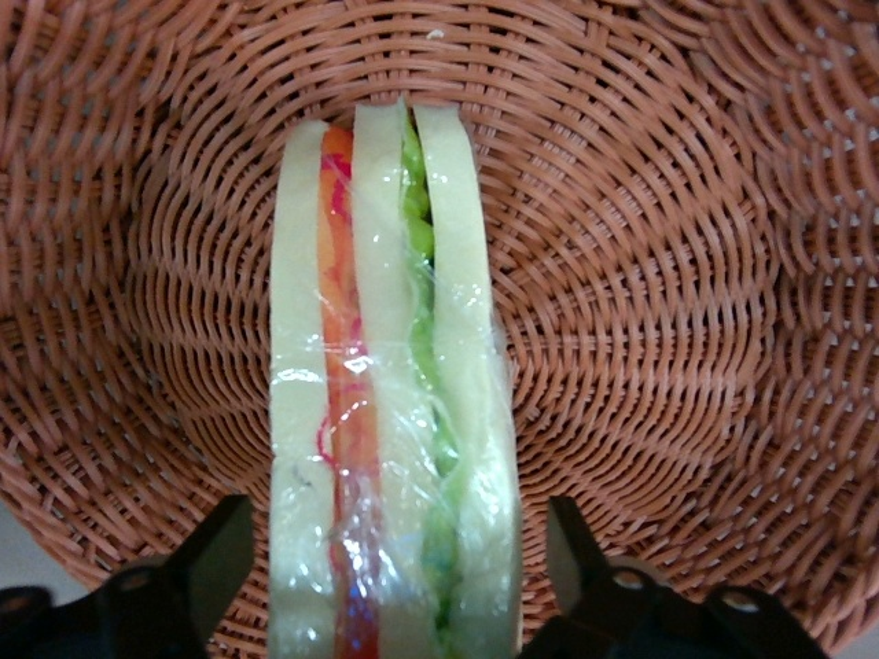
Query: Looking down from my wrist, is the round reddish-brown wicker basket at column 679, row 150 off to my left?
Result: No.
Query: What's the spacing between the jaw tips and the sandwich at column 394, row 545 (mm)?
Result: Approx. 62 millimetres.
